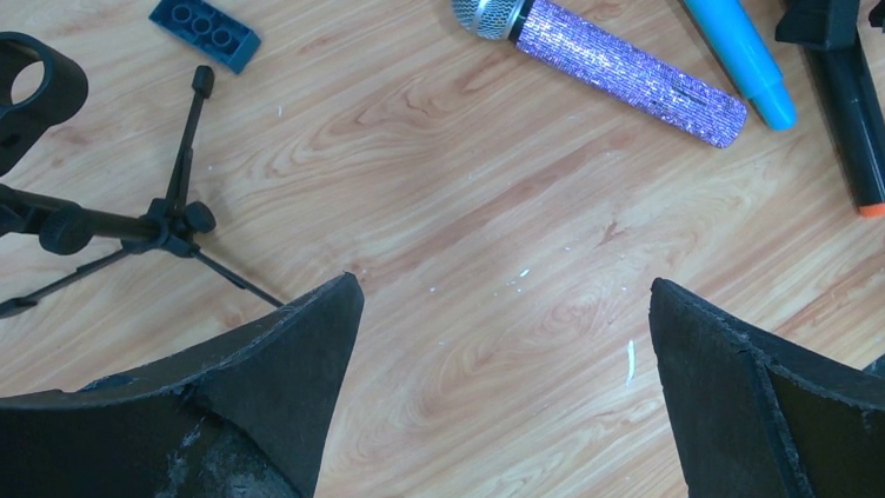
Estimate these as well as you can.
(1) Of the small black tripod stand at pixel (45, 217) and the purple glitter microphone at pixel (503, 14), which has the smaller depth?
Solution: small black tripod stand
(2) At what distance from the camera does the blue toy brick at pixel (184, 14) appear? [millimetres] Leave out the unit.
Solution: 364
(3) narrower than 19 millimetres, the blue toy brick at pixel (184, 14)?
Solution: no
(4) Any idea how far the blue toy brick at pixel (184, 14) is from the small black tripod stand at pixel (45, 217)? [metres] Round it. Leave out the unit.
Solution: 0.21
